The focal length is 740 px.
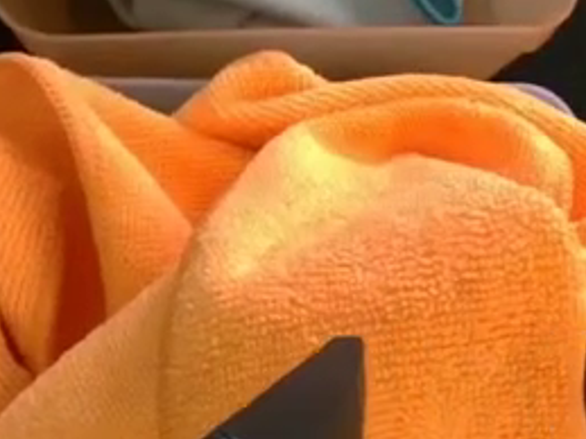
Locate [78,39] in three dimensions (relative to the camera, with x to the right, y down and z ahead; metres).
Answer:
(-0.063, -0.053, 0.237)

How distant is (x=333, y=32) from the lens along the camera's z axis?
24.8 centimetres

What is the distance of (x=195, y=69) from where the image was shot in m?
0.251

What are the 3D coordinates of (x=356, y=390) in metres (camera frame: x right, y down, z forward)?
(0.008, 0.021, 0.089)

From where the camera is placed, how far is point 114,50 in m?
0.241

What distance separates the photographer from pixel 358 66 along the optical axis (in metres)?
0.264

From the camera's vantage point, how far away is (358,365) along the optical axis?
9.4 cm

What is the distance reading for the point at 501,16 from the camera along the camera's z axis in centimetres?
29.1

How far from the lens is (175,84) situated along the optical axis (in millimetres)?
240

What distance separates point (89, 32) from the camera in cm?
29.5

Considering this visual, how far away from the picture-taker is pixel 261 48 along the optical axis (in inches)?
9.78
